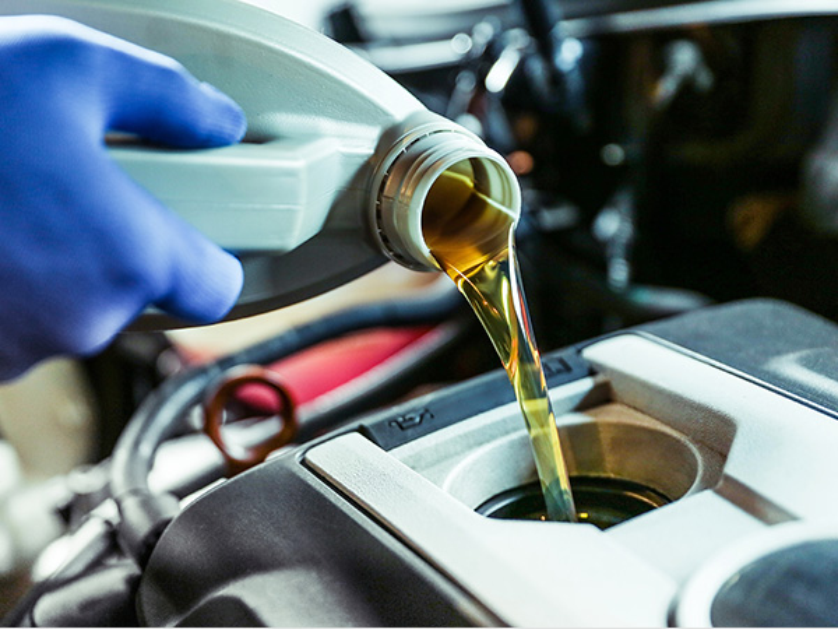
Q1. Please, the length of the golden oil at pixel (497, 309) (inches)?
A1. 4.7 inches.

Q2. Is the breadth of the oil bottle neck at pixel (425, 183) smaller than 3 inches?
A2. Yes.

Q3. how long the oil filler opening at pixel (597, 470) is (inches)?
A3. 3.4 inches.

Q4. What is the distance between the camera and the oil filler opening at pixel (597, 470) (inches)?
A4. 18.2 inches.

Q5. The oil bottle neck at pixel (425, 183) — depth (inches)?
A5. 15.6 inches.

